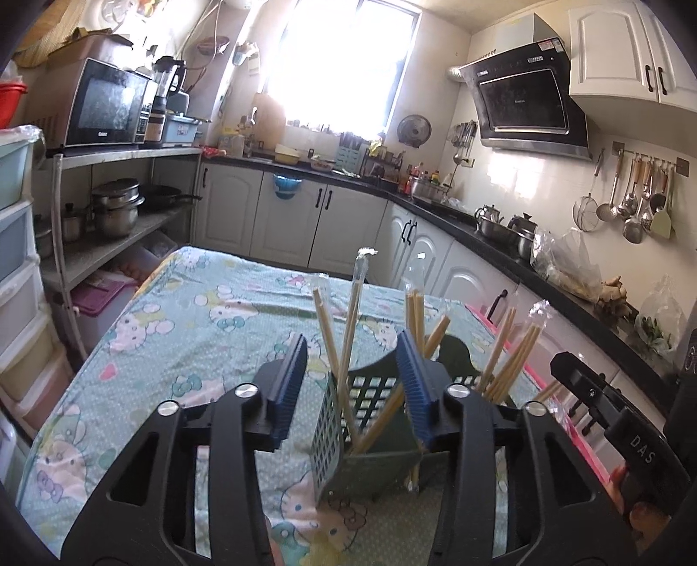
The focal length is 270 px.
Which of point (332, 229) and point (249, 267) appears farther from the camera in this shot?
point (332, 229)

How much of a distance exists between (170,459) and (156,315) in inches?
15.26

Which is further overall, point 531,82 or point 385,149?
point 385,149

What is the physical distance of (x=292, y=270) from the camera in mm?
1827

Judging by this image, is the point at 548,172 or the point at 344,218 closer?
the point at 548,172

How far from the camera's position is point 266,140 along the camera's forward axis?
1.843 m

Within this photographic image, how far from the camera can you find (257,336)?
0.382m

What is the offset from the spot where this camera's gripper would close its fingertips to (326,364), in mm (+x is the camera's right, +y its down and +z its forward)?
(-30, 89, 239)

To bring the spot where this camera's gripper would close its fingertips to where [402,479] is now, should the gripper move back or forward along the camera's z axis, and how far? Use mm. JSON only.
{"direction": "forward", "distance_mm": 56}

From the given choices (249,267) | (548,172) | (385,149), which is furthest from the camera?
(385,149)

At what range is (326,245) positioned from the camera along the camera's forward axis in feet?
5.847

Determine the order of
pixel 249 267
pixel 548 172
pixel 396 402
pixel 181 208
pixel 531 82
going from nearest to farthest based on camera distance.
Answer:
pixel 396 402
pixel 249 267
pixel 531 82
pixel 548 172
pixel 181 208

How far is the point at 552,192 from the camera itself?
3.345ft

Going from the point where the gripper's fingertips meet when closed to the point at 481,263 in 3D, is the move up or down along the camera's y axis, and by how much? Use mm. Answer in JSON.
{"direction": "up", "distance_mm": 83}

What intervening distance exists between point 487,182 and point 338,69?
1.541 metres

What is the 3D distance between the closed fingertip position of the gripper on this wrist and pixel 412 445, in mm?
111

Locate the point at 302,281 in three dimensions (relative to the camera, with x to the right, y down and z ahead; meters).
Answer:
(-0.098, 0.008, 0.583)

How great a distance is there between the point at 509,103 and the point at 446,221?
932mm

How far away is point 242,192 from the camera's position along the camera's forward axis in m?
1.528

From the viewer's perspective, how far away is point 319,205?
1.651 m

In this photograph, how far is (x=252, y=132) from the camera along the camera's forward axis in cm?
175.5

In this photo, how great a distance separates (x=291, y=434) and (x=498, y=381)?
0.724ft

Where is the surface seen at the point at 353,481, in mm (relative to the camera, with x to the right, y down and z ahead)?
(4, 158, 166)

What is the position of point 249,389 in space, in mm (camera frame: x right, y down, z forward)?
(-31, 36, 76)

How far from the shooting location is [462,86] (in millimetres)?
1827

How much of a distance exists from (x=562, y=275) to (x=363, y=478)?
660 mm

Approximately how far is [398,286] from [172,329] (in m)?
1.212
